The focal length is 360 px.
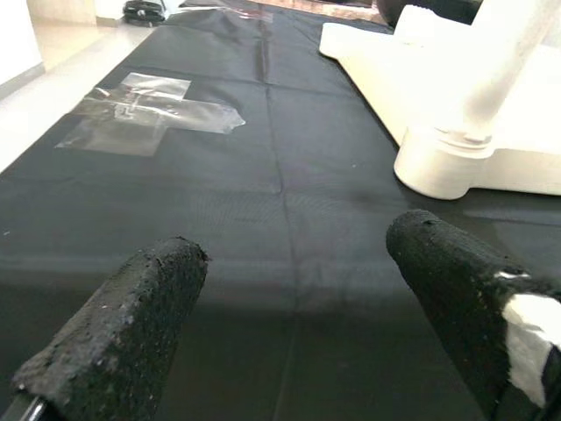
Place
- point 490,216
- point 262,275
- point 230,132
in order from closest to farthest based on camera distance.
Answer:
point 262,275
point 490,216
point 230,132

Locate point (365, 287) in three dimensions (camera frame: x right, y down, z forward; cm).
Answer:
(4.1, 3.6, 17.5)

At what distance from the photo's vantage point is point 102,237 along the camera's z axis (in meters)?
0.171

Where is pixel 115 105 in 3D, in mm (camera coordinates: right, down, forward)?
(-133, -87, 278)

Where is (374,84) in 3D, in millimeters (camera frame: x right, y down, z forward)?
(96, -134, 360)

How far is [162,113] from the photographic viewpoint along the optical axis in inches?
11.12

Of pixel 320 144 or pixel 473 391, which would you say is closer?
pixel 473 391

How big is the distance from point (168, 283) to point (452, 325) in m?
0.062

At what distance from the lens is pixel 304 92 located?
37.6 cm

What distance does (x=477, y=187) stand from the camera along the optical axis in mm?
263

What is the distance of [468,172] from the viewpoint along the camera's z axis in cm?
23.6

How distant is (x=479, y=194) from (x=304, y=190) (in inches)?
5.38

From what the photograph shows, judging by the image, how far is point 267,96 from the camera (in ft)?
1.140

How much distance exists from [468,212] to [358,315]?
12.9cm

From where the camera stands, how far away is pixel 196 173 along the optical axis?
0.741 feet

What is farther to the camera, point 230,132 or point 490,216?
point 230,132

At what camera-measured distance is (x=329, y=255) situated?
0.187 m

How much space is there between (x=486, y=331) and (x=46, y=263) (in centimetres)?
16.9

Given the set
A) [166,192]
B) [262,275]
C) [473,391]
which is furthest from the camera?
[166,192]

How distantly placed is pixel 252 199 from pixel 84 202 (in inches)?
3.61

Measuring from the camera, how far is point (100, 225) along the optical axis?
176 mm

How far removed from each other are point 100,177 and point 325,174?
14.5cm

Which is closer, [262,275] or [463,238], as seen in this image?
[463,238]
